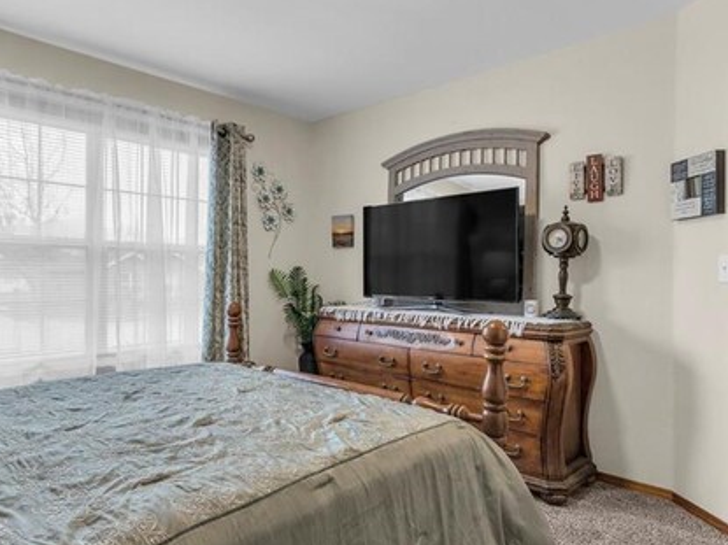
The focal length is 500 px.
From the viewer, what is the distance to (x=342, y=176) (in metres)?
4.41

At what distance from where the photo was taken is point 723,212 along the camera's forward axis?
2598mm

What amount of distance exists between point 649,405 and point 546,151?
5.29 ft

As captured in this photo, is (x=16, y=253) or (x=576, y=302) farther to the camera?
(x=576, y=302)

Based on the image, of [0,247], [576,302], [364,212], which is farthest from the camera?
[364,212]

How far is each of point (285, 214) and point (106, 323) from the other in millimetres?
1775

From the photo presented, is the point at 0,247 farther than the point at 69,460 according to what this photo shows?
Yes

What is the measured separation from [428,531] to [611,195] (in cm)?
239

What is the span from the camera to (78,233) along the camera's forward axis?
2960 mm

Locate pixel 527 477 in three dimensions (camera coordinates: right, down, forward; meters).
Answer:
(0.86, 1.11, 2.80)

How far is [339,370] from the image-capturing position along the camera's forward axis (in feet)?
12.1

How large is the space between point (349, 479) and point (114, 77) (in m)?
3.09

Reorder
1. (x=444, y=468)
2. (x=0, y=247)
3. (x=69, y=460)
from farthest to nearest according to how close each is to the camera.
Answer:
1. (x=0, y=247)
2. (x=444, y=468)
3. (x=69, y=460)

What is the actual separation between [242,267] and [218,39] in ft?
5.21

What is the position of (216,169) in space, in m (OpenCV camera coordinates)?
(-1.12, -0.78, 3.68)

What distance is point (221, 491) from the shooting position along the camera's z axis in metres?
1.07

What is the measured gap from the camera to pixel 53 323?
2.83 meters

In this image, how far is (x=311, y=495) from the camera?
3.89 feet

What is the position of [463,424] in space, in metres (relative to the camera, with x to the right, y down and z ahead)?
(0.32, 0.51, 1.71)

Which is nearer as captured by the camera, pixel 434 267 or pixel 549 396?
pixel 549 396

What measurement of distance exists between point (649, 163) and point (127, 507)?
308cm

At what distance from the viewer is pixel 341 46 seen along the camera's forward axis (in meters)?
3.10

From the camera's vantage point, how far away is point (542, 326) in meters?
2.80
